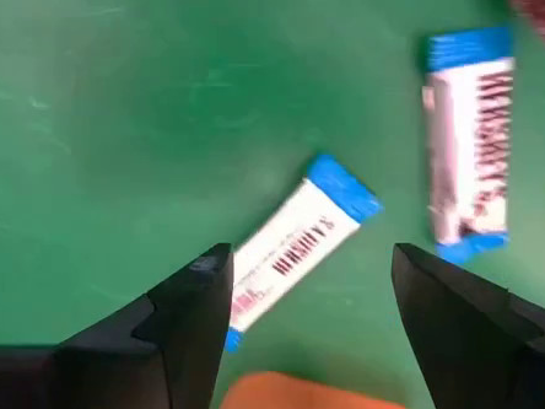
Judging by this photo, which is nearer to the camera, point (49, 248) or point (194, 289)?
point (194, 289)

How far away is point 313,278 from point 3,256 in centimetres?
13.1

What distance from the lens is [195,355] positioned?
73 millimetres

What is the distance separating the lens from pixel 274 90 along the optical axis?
0.486ft

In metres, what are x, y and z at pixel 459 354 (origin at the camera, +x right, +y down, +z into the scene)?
(0.036, 0.029, 0.075)

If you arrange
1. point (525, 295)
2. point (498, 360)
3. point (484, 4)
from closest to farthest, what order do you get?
point (498, 360) → point (484, 4) → point (525, 295)

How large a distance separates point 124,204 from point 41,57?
0.059 meters

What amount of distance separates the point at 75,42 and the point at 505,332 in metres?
0.149

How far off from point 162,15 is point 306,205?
3.36 inches

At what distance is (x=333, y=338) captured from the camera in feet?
0.649

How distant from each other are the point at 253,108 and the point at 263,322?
10.0cm

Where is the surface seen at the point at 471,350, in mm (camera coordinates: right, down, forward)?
(36, 26, 71)

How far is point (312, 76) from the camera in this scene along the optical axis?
0.482 ft

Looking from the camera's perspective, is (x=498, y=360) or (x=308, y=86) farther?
(x=308, y=86)

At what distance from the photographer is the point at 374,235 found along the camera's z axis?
0.176 metres

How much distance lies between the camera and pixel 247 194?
16.4 centimetres

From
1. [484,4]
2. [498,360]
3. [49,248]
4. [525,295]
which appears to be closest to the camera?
[498,360]

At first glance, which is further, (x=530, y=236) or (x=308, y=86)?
(x=530, y=236)

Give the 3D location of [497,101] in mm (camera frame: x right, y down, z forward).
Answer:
(85, -39, 146)

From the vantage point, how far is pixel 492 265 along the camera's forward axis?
18.7 cm

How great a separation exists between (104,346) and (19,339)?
0.530 feet

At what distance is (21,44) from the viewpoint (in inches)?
5.37

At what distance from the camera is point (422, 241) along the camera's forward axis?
17.9 cm
